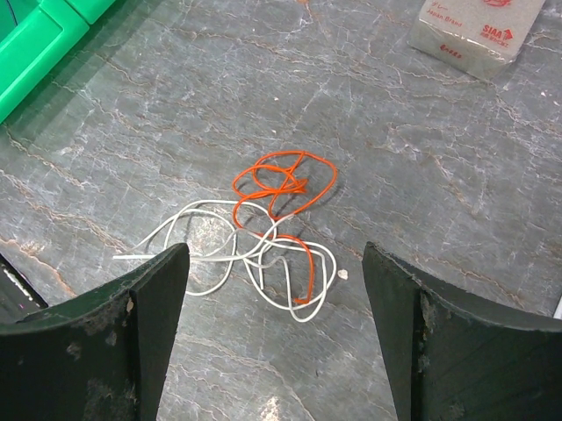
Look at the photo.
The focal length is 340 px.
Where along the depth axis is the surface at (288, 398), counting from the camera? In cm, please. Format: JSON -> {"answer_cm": 21.4}
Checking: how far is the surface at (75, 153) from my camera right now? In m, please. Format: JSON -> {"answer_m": 0.257}
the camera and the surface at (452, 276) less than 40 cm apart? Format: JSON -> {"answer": true}
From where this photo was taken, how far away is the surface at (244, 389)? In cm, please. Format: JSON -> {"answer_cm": 21.7}
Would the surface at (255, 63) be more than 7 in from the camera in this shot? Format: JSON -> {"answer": true}
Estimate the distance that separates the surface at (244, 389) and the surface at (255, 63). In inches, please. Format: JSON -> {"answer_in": 9.1}
